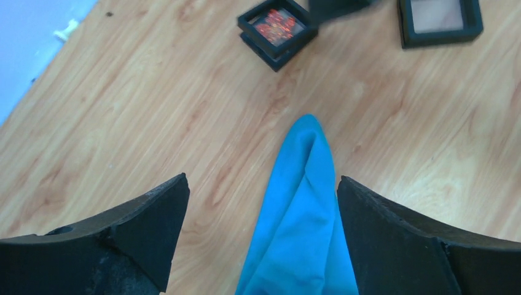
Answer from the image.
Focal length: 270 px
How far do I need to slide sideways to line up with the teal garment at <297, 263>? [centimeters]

Lining my fingers up with the teal garment at <297, 263> takes a sideways move of 3.2 centimeters right.

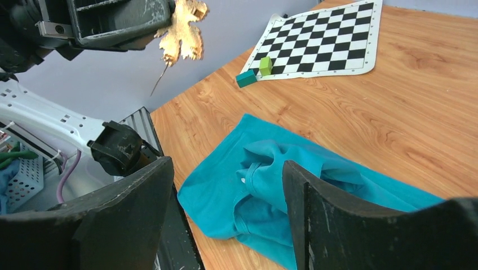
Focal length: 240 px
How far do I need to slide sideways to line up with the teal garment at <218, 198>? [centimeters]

Lining my fingers up with the teal garment at <218, 198> takes a sideways move of 2.5 centimeters left.

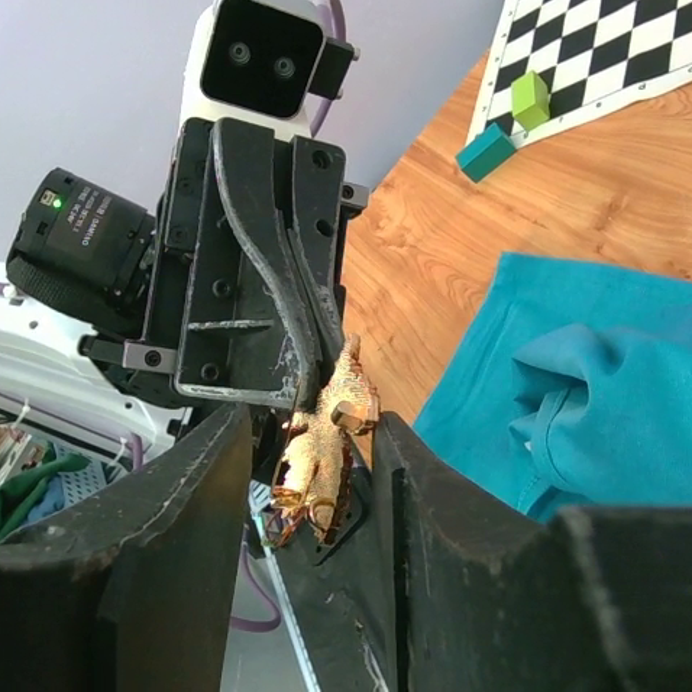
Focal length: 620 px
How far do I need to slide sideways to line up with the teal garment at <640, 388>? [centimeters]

Lining my fingers up with the teal garment at <640, 388> takes a sideways move of 13.3 centimeters right.

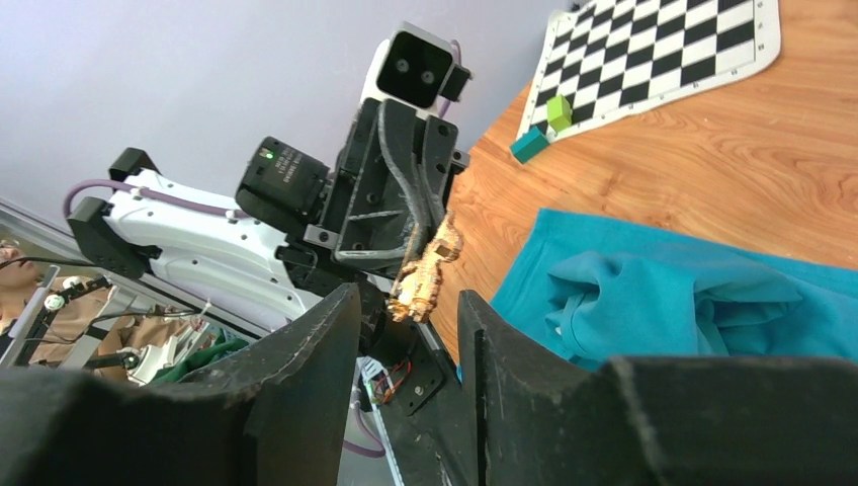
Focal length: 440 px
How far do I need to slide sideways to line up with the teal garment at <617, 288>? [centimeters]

Lining my fingers up with the teal garment at <617, 288> takes a sideways move of 13.3 centimeters right.

